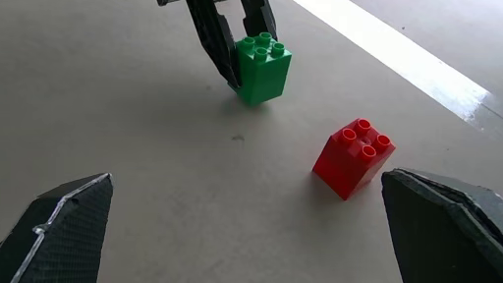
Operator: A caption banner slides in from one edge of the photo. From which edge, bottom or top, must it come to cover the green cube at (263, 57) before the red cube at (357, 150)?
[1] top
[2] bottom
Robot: [1] top
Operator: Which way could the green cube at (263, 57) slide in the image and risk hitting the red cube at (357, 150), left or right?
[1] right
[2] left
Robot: [1] right
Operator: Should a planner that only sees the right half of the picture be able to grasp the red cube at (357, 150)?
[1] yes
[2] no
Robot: [1] yes
